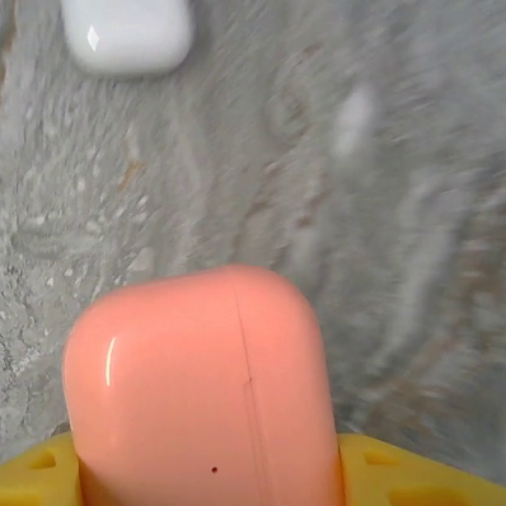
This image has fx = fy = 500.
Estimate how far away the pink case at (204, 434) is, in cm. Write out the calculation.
True size ≈ 4.1 cm
Endpoints: (78, 454), (332, 414)
Size in pixels = √((332 − 78)² + (454 − 414)²) = 257 px
Distance = focal length × true size ÷ size in pixels = 500 × 4.1 ÷ 257 = 8.0 cm
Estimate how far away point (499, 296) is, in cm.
20.8
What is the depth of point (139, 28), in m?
0.168
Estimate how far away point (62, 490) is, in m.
0.074
